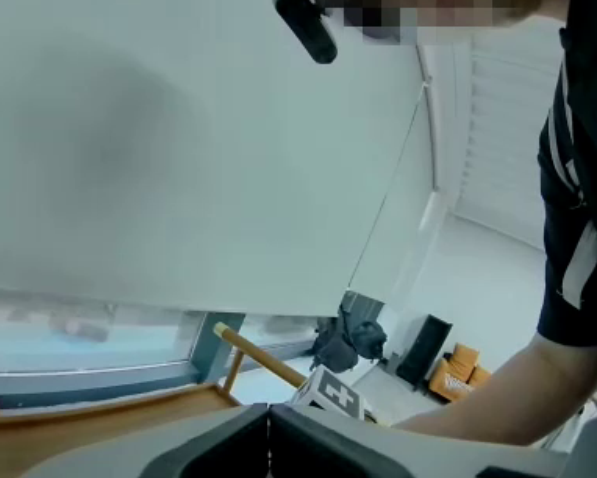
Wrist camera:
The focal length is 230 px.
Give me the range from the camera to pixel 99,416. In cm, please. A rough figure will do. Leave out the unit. 21
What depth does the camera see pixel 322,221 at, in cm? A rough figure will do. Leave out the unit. 98
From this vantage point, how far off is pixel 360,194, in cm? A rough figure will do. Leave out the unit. 122
